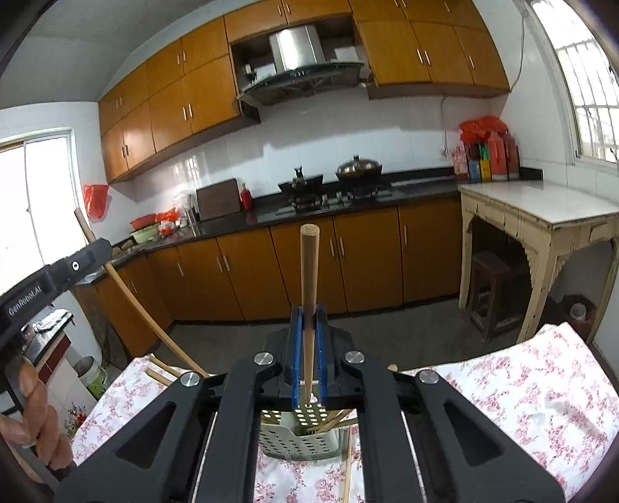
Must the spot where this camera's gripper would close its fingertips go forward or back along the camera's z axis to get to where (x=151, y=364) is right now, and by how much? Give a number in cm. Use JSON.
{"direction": "forward", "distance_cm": 39.1}

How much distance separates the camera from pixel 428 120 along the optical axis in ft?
4.948

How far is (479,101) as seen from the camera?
4.396ft

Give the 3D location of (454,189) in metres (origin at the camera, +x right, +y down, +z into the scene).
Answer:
(0.872, -0.374, 1.212)

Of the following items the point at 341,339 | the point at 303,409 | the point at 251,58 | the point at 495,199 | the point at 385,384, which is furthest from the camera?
the point at 251,58

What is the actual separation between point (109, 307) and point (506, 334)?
2.533 meters

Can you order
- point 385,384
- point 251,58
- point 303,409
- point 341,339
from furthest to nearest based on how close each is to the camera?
point 251,58 → point 303,409 → point 341,339 → point 385,384

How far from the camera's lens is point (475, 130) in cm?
130.7

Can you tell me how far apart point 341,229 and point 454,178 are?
102.0cm

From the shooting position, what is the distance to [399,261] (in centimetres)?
138.2

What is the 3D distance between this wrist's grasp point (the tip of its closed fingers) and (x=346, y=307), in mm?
1484

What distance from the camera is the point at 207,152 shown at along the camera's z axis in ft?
6.081

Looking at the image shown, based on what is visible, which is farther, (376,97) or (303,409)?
(376,97)

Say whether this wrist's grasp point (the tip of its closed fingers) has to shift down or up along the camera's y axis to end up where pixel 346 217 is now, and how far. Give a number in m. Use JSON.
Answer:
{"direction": "up", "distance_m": 0.228}

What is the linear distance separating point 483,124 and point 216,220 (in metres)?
2.319

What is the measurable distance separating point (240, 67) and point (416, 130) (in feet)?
4.718

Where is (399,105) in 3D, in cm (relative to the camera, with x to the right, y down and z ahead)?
(69.7, -113.8, 150.8)

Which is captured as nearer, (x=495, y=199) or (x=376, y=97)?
(x=495, y=199)

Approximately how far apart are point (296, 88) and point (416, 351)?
180.6 cm

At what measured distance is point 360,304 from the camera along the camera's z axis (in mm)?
1532

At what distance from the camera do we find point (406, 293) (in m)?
1.460

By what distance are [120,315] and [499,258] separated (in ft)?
7.942

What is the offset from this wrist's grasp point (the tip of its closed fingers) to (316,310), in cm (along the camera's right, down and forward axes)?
(0.2, -0.7, -1.4)

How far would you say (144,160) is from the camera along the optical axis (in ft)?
5.134

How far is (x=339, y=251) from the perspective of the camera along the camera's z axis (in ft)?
4.620

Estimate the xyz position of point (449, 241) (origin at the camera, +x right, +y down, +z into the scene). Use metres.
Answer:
(0.861, -0.061, 1.285)
